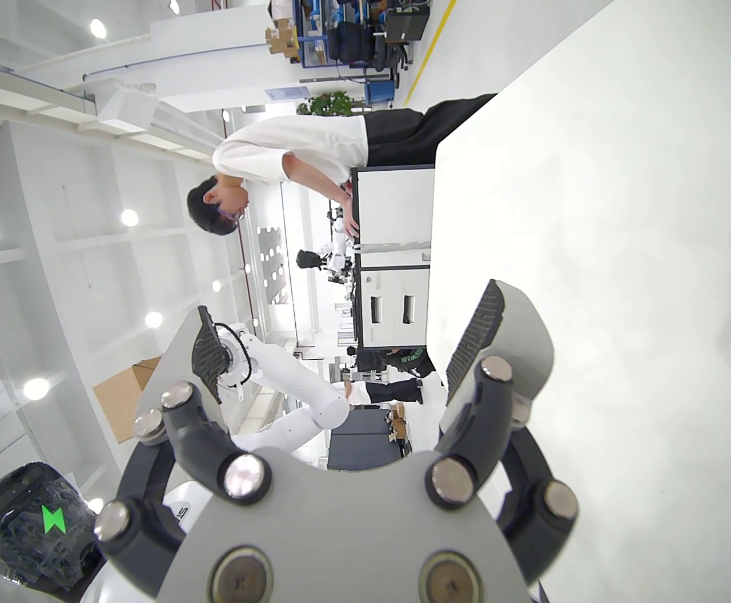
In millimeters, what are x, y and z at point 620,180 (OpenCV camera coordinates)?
(215, -93, 200)

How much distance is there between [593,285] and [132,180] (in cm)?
858.7

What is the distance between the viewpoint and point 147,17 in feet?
14.735

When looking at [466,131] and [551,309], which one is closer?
[551,309]

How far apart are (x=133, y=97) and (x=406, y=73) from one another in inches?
204.46

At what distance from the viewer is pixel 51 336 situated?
4.964 m

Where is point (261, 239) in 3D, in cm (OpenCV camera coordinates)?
(-253.5, -153.2, 752.8)

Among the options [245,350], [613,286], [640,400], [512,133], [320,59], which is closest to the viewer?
[640,400]

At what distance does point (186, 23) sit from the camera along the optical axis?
4408mm

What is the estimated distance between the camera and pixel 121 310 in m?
6.095

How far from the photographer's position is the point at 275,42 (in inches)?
185.26

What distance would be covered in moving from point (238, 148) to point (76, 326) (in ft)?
21.960

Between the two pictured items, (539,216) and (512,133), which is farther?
(512,133)

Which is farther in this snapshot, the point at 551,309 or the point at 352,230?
the point at 352,230

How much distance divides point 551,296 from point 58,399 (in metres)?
7.788

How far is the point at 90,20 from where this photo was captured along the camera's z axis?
406.0cm

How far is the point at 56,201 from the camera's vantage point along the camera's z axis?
16.086 feet

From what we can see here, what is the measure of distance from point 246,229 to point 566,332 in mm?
8047

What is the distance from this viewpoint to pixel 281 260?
7.643 m

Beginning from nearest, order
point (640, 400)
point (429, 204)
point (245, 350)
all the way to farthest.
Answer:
point (640, 400) < point (245, 350) < point (429, 204)

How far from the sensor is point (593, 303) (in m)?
0.237

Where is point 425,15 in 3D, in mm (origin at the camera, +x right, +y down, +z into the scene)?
(759, -2910, 2604)

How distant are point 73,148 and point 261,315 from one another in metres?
5.465
